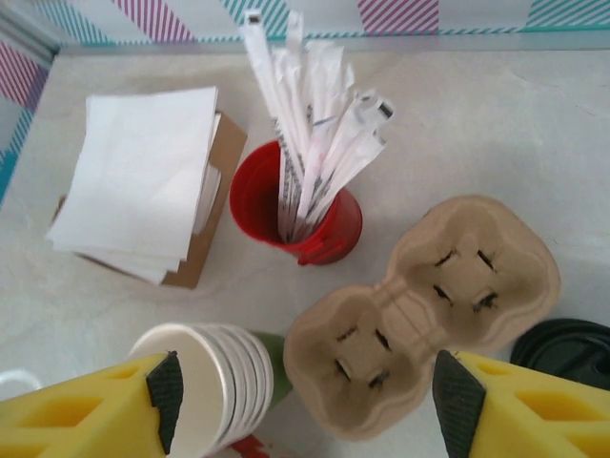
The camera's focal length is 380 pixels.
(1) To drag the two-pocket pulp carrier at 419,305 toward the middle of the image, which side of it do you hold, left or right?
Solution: Left
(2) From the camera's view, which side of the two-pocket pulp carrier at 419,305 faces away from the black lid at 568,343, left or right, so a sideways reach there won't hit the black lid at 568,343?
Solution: Left
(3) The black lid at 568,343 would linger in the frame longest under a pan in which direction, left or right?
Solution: Right
